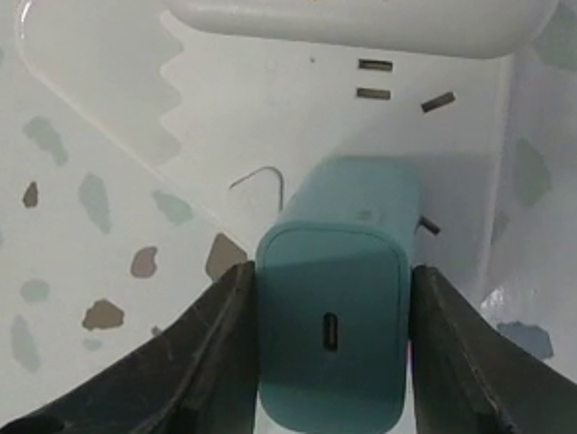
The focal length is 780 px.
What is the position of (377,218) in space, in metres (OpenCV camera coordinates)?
(0.015, 0.000, 0.133)

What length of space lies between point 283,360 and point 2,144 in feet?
0.548

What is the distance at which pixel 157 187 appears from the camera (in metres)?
0.245

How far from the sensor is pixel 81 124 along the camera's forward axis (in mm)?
251

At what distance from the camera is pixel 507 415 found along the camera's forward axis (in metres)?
0.076

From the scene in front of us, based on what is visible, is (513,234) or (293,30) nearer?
(293,30)

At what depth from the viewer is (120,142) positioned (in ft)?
0.606

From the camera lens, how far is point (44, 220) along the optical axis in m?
0.270

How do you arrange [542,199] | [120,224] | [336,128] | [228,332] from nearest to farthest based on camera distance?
[228,332], [336,128], [542,199], [120,224]

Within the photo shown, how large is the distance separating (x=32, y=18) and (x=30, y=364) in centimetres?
15.5

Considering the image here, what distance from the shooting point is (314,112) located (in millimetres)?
173

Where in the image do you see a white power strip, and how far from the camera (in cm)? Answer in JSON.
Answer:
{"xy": [104, 61], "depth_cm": 17.8}

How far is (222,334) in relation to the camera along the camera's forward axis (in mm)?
108

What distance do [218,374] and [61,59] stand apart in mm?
107

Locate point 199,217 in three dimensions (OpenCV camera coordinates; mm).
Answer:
(-27, 0, 241)

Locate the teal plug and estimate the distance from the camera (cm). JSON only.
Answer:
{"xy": [332, 344], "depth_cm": 13.7}

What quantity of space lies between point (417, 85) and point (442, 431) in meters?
0.088

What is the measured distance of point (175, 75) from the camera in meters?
0.176

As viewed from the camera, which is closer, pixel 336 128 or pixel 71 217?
pixel 336 128
